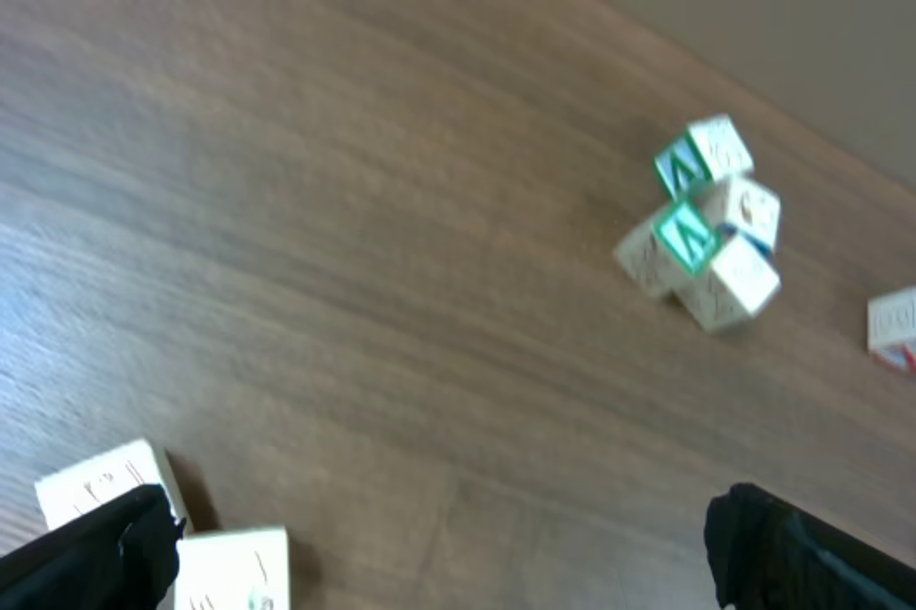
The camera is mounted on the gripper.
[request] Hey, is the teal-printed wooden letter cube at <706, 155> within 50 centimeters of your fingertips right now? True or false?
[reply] True
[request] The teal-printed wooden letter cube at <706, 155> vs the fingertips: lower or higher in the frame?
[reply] Higher
